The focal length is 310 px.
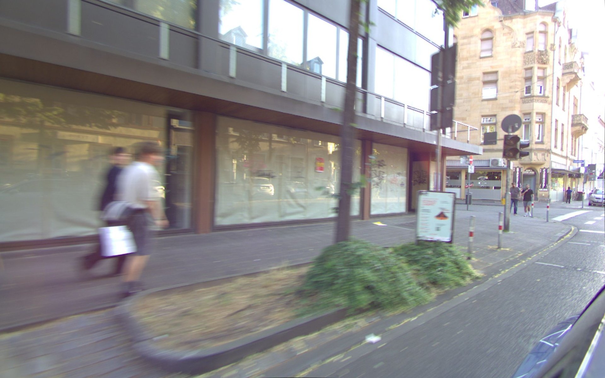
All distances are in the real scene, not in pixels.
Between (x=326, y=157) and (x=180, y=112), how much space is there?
4.52m

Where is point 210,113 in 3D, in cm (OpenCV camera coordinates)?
(-205, -162, 733)

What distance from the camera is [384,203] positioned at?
470 inches

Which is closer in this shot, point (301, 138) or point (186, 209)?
point (186, 209)

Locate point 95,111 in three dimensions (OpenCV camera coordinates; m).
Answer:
(-3.83, -1.35, 5.90)

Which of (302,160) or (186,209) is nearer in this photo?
(186,209)

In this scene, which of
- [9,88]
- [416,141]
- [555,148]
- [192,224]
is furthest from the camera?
[555,148]

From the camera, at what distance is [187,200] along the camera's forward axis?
728 centimetres

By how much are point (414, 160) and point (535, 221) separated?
5.28m

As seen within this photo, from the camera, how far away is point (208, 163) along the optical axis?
7.30 metres

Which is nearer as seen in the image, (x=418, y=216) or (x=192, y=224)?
(x=418, y=216)

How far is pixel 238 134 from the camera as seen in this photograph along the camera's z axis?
7872 millimetres

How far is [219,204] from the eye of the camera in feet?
24.9

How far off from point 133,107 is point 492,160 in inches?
1179

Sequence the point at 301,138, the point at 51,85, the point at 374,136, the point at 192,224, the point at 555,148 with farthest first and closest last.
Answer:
the point at 555,148, the point at 374,136, the point at 301,138, the point at 192,224, the point at 51,85

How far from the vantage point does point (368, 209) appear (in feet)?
36.7

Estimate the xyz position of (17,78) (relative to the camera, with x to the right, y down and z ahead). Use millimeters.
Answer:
(-4645, -1701, 5175)

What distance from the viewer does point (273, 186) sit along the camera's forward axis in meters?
8.62

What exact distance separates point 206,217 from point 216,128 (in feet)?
6.66

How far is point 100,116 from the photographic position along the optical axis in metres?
5.94

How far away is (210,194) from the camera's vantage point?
24.1ft

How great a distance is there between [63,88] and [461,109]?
31.3 metres

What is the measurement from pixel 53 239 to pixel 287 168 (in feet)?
17.8
